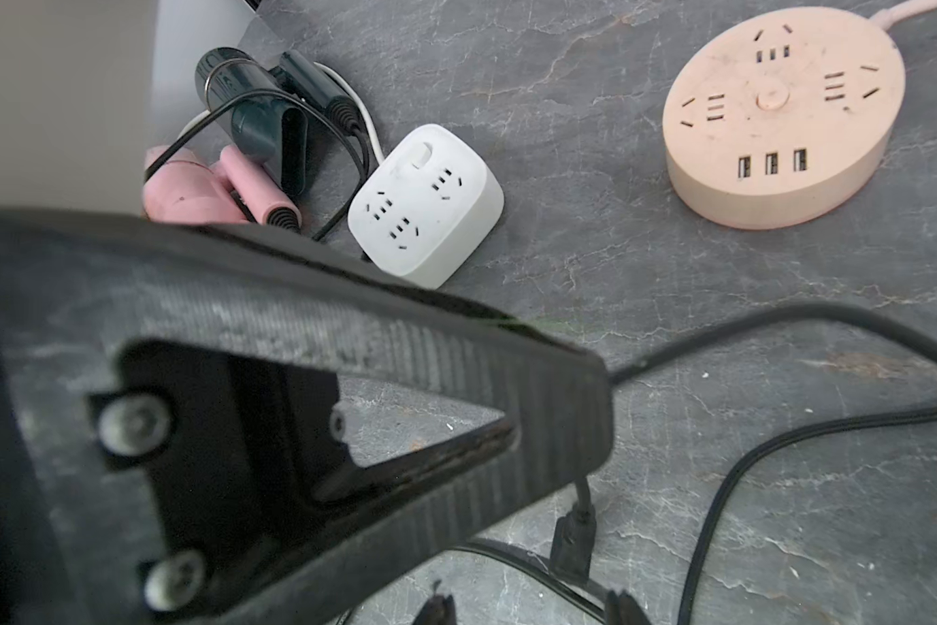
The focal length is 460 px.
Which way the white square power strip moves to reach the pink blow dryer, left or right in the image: left.
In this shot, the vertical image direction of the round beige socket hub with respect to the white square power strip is up.
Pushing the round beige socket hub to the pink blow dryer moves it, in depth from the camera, farther
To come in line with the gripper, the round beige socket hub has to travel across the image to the left.
